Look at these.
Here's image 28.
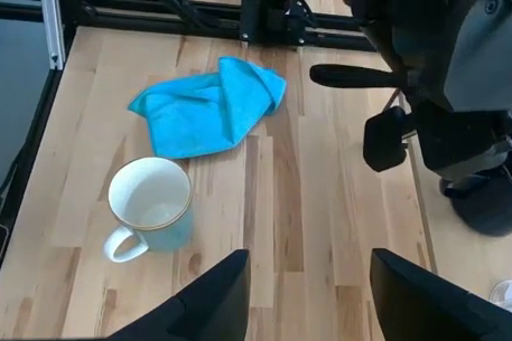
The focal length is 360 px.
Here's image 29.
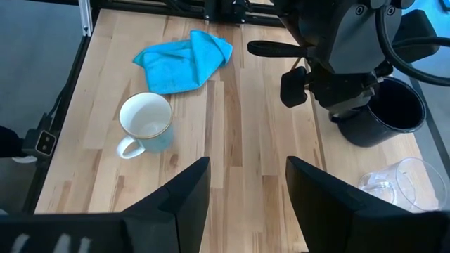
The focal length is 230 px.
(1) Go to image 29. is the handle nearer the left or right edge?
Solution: left
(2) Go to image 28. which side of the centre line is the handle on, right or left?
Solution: left
